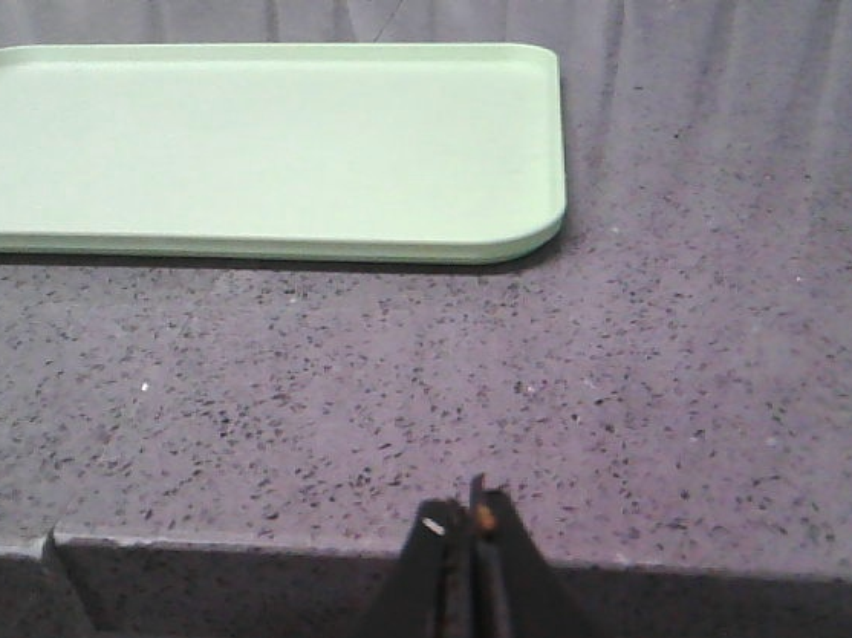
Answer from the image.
> left or right for the tray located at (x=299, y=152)
Left
> Report the distance the tray lies ahead of the fingertips along the gripper's heading. (Unit: cm) No need to be exact.
28 centimetres
